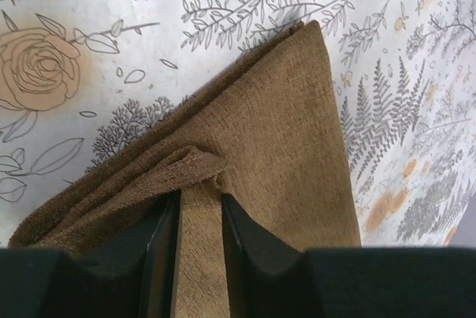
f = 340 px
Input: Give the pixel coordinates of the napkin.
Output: [262, 118]
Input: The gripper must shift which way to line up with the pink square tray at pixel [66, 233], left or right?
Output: Not in frame
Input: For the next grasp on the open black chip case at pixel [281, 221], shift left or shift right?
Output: Open black chip case not found
